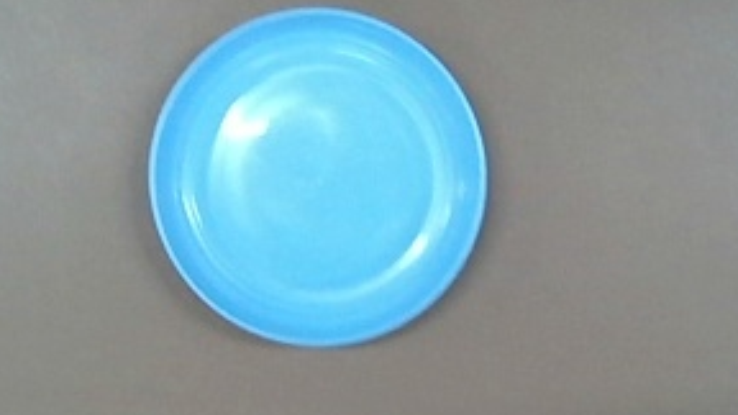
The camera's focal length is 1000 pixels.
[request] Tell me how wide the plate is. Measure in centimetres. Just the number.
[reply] 20.1
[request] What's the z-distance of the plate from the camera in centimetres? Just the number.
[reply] 60.3
